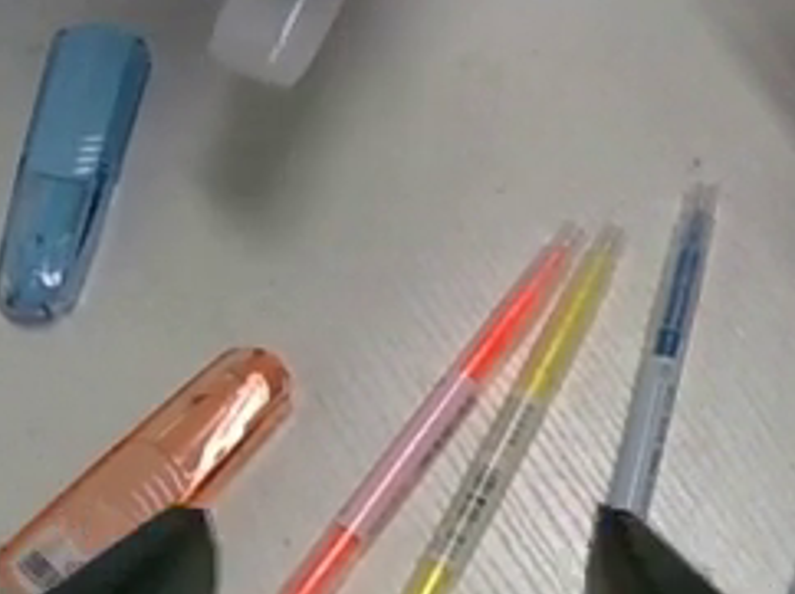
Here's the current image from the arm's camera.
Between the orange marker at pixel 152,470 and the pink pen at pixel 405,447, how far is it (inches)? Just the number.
2.4
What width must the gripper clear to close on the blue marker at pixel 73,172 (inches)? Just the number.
1.0
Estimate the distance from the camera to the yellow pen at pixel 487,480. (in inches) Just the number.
12.3
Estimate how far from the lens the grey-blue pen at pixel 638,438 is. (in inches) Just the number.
12.5
